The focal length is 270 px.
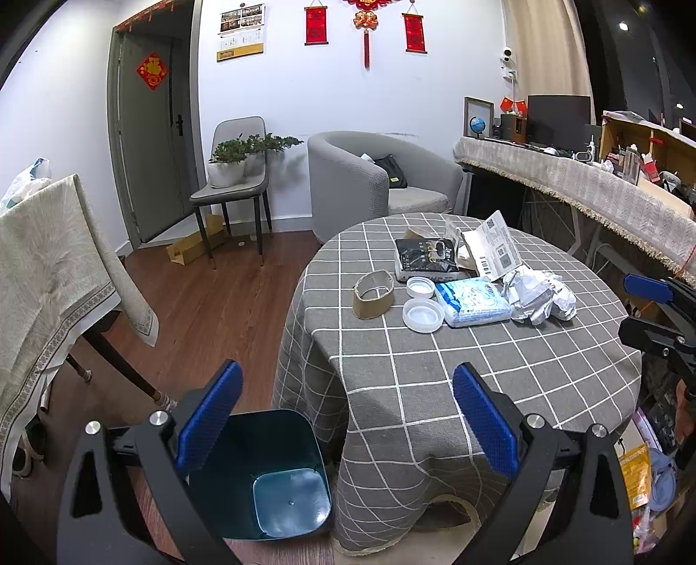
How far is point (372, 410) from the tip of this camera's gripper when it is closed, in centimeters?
7.1

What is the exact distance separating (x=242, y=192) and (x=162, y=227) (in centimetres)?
149.9

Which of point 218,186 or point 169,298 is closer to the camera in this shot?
point 169,298

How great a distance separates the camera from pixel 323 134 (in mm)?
1259

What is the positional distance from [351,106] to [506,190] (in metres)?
1.140

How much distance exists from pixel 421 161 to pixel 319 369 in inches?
54.98

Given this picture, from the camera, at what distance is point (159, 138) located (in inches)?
67.75

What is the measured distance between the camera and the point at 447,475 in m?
0.151

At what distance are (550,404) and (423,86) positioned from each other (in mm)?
1840

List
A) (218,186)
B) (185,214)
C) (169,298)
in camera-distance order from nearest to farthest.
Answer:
(169,298), (218,186), (185,214)

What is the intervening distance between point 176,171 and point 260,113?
1.337 metres

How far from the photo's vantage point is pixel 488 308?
0.756 feet

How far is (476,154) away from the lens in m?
1.348

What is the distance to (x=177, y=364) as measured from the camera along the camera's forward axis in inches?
32.13

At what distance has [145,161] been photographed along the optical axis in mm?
1653

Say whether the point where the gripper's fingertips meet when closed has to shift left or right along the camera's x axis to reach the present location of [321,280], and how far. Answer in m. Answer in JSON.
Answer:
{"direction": "left", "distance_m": 0.027}

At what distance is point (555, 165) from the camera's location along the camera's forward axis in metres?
0.761

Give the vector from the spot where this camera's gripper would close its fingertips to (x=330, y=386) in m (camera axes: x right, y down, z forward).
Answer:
(-0.016, 0.074, 0.151)

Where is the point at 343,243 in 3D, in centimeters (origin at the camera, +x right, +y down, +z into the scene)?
(-0.4, -6.5, 39.0)

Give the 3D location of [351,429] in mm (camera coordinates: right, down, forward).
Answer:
(4, 110, 188)

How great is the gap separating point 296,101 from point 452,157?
1097 mm

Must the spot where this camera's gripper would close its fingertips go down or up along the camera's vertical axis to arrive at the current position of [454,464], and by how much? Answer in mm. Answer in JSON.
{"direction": "down", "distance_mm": 85}

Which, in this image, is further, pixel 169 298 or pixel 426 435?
pixel 169 298

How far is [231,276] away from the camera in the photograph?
1.324 meters

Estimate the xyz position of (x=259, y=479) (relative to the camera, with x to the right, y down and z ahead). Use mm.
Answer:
(-211, 472, 508)

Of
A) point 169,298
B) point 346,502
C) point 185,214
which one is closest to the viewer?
point 346,502

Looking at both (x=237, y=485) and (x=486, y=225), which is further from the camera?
(x=237, y=485)
